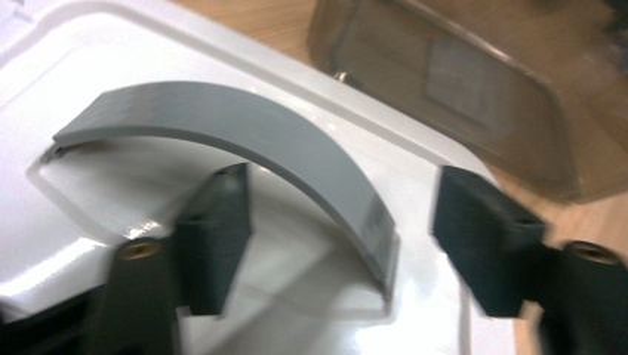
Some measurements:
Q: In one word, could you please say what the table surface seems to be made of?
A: Wood
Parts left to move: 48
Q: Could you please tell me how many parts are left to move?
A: There are 48 parts left to move.
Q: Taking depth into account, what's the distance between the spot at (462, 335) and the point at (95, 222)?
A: The vector from the spot at (462, 335) to the point at (95, 222) has a length of 14.5 cm.
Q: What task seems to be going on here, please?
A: Picking up a curved grey part
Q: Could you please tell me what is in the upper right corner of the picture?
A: It looks like a see-through plastic container, somewhat out of focus.
